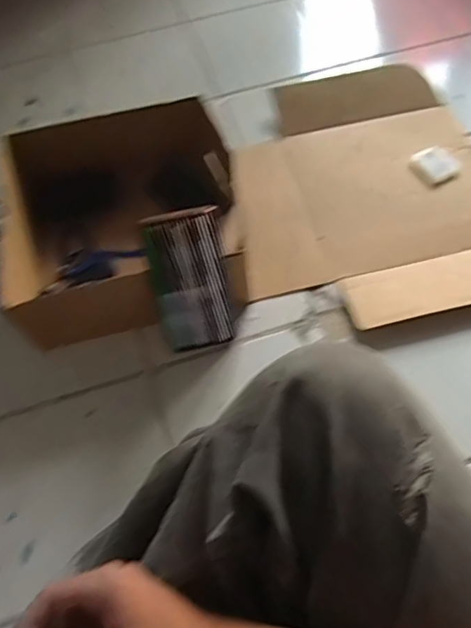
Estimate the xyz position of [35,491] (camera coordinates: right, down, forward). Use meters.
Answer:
(-0.206, 0.183, 0.550)

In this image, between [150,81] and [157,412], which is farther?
[150,81]

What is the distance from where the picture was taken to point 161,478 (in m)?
0.426

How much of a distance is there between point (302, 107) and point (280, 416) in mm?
567

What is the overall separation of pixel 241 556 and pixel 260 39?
2.802 feet

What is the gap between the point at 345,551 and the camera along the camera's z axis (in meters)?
0.314

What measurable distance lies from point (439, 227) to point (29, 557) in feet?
1.956

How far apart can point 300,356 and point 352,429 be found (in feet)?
0.203

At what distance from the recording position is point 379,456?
0.328 metres

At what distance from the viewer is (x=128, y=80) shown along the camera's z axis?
2.802 ft

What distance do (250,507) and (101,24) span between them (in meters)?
0.881

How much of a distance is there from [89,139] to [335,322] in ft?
1.277

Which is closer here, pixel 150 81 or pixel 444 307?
pixel 444 307

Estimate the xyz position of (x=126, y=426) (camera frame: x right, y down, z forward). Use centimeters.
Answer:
(-11.6, 12.0, 56.8)

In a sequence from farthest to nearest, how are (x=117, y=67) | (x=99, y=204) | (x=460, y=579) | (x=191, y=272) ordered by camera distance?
(x=117, y=67) → (x=99, y=204) → (x=191, y=272) → (x=460, y=579)

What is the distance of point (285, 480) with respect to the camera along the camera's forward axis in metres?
0.327

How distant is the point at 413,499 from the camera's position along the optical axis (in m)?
0.320

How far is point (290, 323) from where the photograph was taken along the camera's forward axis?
0.620m

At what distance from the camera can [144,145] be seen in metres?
0.711

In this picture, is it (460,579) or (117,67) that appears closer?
(460,579)

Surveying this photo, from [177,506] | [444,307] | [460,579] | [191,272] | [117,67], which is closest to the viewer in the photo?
[460,579]

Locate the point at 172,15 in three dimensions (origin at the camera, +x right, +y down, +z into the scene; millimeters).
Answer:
(-108, -511, 921)

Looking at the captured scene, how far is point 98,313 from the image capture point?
57.2cm
